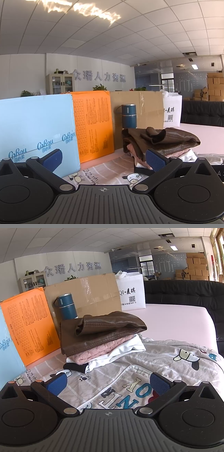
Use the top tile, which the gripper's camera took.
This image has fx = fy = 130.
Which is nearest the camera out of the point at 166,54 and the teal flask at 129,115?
teal flask at 129,115
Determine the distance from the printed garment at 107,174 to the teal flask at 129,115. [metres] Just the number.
0.26
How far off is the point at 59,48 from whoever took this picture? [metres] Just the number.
3.33
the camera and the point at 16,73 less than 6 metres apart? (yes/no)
yes
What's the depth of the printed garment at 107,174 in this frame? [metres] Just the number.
0.40
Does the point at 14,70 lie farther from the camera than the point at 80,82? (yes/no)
no
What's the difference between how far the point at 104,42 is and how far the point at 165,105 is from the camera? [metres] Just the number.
2.49
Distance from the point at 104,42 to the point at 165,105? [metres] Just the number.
3.24
